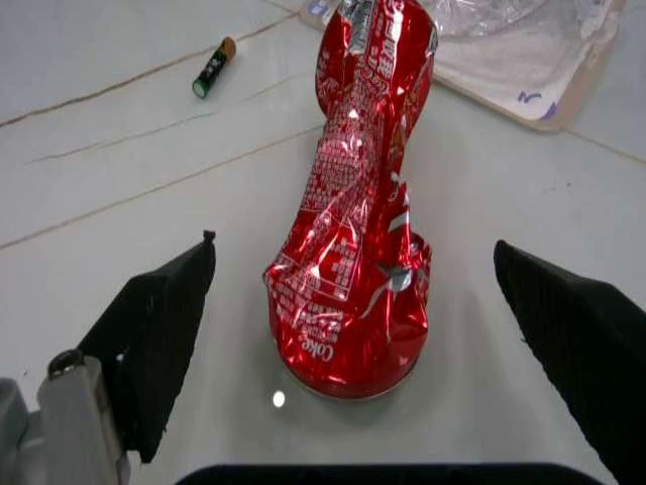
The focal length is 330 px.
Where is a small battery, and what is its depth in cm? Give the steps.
Location: (214, 68)
Edge pixels: (196, 94), (233, 39)
Apparent span = √((233 − 196)² + (94 − 39)²) = 66 px
Actual span ≈ 4.2 cm
Depth = focal length × actual span ÷ apparent span = 330 × 4.2 ÷ 66 = 21.0 cm
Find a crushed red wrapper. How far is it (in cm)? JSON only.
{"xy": [363, 232], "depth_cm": 10.9}
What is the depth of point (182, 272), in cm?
9.3
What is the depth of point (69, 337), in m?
0.143
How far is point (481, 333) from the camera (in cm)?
12.5
